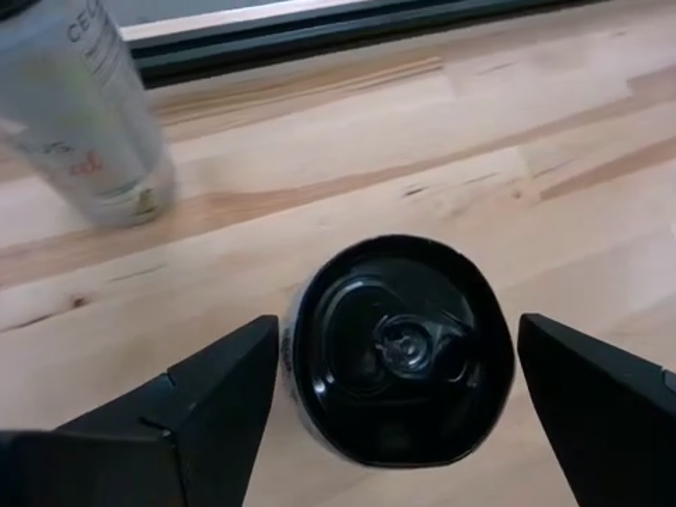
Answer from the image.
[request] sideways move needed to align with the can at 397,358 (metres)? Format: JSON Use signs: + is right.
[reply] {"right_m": -0.002}
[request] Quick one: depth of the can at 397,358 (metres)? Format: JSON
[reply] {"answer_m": 0.103}
